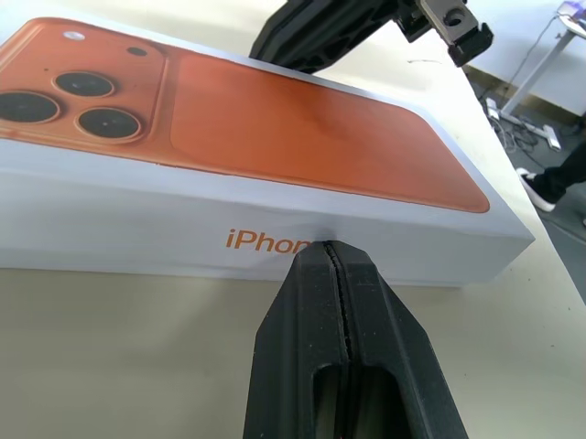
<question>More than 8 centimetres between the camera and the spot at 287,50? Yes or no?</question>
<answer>yes</answer>
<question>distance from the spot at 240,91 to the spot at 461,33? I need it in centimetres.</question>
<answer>~8.0 centimetres</answer>
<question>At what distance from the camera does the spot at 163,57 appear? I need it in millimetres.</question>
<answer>~130 millimetres</answer>
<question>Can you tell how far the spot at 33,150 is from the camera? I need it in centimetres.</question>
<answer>~7.9 centimetres</answer>
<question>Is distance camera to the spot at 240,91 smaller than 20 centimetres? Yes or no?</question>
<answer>yes</answer>
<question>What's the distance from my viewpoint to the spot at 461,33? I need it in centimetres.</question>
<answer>~12.4 centimetres</answer>
